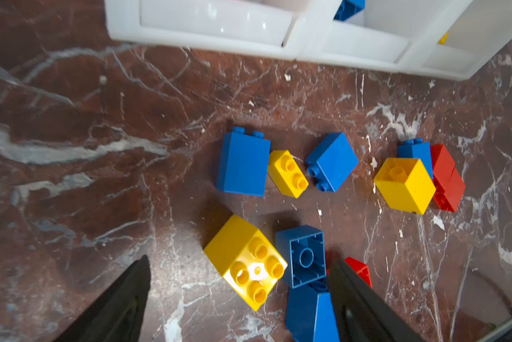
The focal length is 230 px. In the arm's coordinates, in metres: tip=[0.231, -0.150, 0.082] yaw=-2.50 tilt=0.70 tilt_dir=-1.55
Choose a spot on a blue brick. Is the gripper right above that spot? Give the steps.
Blue brick: pixel (299, 243)
Going straight down, the gripper lands at: (192, 227)
Error right in the image ≈ 0.079 m
Error up in the image ≈ -0.018 m
Image right, in the arm's axes = (cos(yaw), sin(yaw)) = (cos(-2.50), sin(-2.50)) = (-0.801, -0.598)
Image up, in the arm's axes = (-sin(yaw), cos(yaw)) = (0.598, -0.801)
Move = error right × image right + error up × image up = 0.079 × (-0.801, -0.598) + (-0.018) × (0.598, -0.801) = (-0.074, -0.033) m
Goal = tip + move = (0.231, -0.150) + (-0.074, -0.033) = (0.157, -0.183) m
Distance to move = √((-0.074)² + (-0.033)²) = 0.081 m
Lined up (within 0.02 m)? 0.081 ≥ 0.02, so no
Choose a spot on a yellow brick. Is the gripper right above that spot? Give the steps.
Yellow brick: pixel (247, 261)
Going straight down, the gripper lands at: (192, 227)
Error right in the image ≈ 0.022 m
Error up in the image ≈ -0.012 m
Image right, in the arm's axes = (cos(yaw), sin(yaw)) = (cos(-2.50), sin(-2.50)) = (-0.801, -0.598)
Image up, in the arm's axes = (-sin(yaw), cos(yaw)) = (0.598, -0.801)
Move = error right × image right + error up × image up = 0.022 × (-0.801, -0.598) + (-0.012) × (0.598, -0.801) = (-0.025, -0.004) m
Goal = tip + move = (0.231, -0.150) + (-0.025, -0.004) = (0.206, -0.154) m
Distance to move = √((-0.025)² + (-0.004)²) = 0.025 m
Lined up (within 0.02 m)? 0.025 ≥ 0.02, so no
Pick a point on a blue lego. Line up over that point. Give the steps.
Blue lego: pixel (331, 162)
Going straight down, the gripper lands at: (192, 227)
Error right in the image ≈ 0.112 m
Error up in the image ≈ 0.040 m
Image right, in the arm's axes = (cos(yaw), sin(yaw)) = (cos(-2.50), sin(-2.50)) = (-0.801, -0.598)
Image up, in the arm's axes = (-sin(yaw), cos(yaw)) = (0.598, -0.801)
Move = error right × image right + error up × image up = 0.112 × (-0.801, -0.598) + 0.040 × (0.598, -0.801) = (-0.066, -0.099) m
Goal = tip + move = (0.231, -0.150) + (-0.066, -0.099) = (0.165, -0.249) m
Distance to move = √((-0.066)² + (-0.099)²) = 0.119 m
Lined up before moving (within 0.02 m)? 0.119 ≥ 0.02, so no
